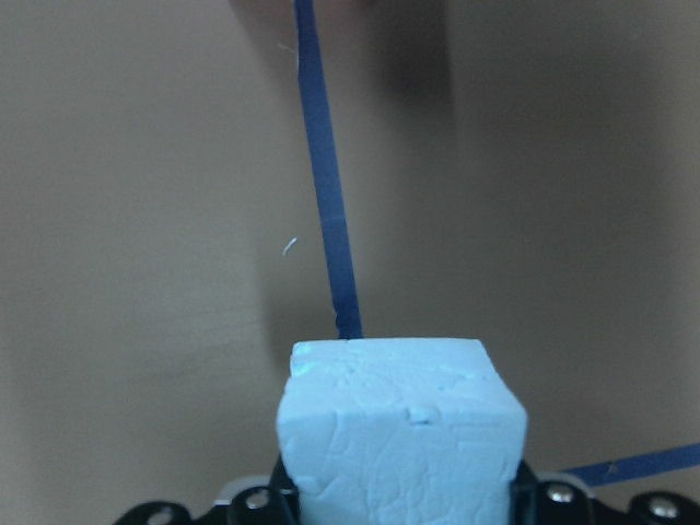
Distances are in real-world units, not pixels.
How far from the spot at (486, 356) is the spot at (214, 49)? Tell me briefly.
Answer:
About 18.3 centimetres apart.
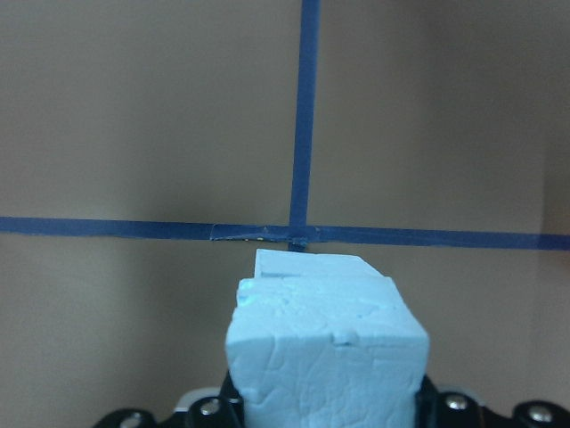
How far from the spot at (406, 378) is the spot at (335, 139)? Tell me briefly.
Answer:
About 15.4 centimetres apart.
